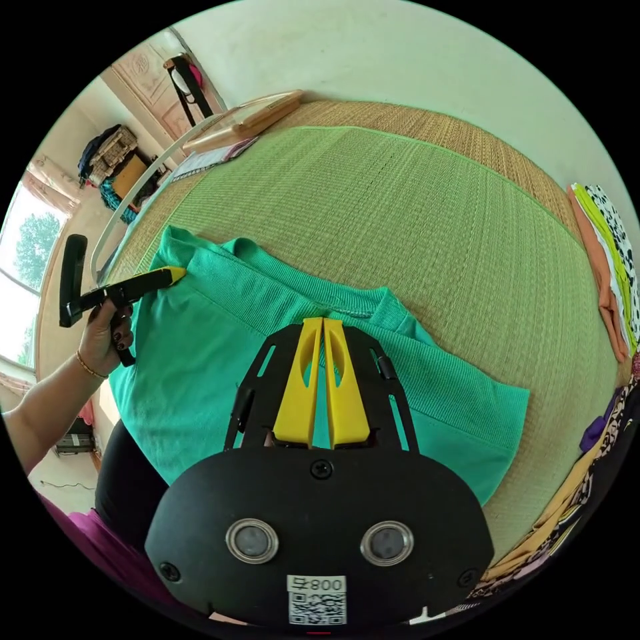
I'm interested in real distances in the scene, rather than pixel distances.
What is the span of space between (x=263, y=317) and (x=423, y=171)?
0.350m

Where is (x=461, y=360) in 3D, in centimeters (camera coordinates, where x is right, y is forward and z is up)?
(14.4, 16.1, -3.6)

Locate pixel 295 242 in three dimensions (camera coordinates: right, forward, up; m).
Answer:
(-0.037, 0.248, 0.117)

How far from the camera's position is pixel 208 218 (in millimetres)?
314

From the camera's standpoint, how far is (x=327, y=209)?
248 mm

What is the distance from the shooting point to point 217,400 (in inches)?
7.76

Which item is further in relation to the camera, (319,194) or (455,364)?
(319,194)

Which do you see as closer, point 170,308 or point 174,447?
point 174,447

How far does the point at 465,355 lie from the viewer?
17.1 cm

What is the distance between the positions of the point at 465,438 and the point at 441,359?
0.291ft

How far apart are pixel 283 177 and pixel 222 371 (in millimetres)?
354

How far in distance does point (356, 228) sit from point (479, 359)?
22.6 centimetres

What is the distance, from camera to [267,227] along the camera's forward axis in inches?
10.50

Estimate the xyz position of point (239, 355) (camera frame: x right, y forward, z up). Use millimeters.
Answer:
(-100, 212, -36)

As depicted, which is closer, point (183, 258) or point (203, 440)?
point (203, 440)

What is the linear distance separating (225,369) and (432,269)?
0.922 ft

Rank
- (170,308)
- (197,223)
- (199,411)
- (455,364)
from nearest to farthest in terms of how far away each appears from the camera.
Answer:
(455,364) → (199,411) → (170,308) → (197,223)

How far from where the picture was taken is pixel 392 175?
0.236m

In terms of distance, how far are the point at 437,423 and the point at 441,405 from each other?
0.063 ft

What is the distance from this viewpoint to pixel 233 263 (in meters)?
0.239

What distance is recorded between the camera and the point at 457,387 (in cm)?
15.3

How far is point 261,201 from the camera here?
28.6 centimetres

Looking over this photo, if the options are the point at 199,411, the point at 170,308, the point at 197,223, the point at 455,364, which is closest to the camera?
the point at 455,364
